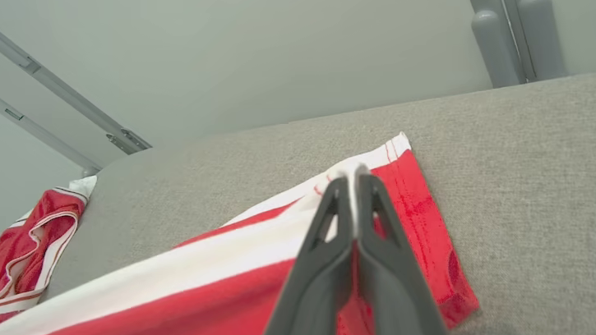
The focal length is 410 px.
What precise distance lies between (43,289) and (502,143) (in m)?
0.475

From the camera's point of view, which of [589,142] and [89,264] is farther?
[89,264]

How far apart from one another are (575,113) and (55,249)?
540mm

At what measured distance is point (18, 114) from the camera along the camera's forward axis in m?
0.950

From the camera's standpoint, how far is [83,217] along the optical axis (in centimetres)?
53.1

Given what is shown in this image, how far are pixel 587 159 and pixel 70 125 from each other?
1096 mm

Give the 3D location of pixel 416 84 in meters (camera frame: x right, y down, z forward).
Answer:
(0.195, -0.136, 0.649)

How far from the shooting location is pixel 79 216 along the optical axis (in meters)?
0.536

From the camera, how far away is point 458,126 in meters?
0.262

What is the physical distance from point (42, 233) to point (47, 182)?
53.2cm

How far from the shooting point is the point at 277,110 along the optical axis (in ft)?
2.689

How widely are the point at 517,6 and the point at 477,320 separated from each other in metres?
0.475

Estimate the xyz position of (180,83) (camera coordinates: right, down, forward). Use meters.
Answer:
(-0.238, -0.173, 0.853)

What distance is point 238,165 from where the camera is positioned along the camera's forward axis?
0.394 m

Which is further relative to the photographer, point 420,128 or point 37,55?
point 37,55

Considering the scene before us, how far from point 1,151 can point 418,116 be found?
0.954m

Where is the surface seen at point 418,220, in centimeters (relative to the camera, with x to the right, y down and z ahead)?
(6.7, 3.0, 22.1)

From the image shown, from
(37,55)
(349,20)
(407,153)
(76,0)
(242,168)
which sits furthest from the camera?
(37,55)

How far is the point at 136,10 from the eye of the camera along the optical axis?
72.4 centimetres

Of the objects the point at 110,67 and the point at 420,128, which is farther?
the point at 110,67

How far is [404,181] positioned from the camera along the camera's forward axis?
0.249 m

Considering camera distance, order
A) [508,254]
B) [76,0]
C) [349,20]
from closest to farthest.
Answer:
[508,254] < [349,20] < [76,0]

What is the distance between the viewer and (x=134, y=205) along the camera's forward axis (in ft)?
1.518
